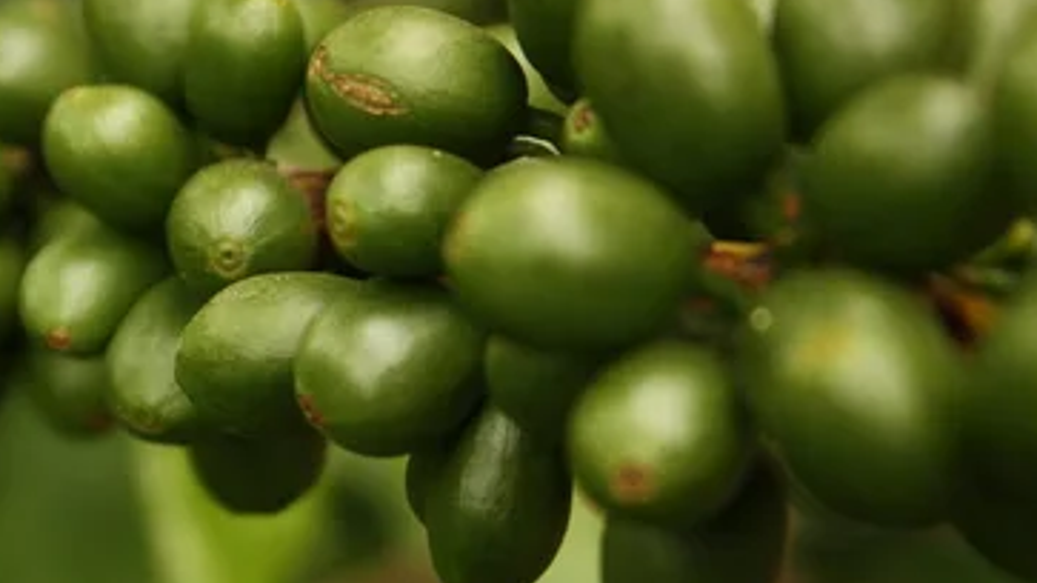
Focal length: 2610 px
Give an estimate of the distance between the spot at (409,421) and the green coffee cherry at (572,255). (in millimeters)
18 millimeters
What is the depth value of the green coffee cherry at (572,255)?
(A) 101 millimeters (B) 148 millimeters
B
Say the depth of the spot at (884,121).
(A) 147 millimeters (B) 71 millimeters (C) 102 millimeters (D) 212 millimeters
A
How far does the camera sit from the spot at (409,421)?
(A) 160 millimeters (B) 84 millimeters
A
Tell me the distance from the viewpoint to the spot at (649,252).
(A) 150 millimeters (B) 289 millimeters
A
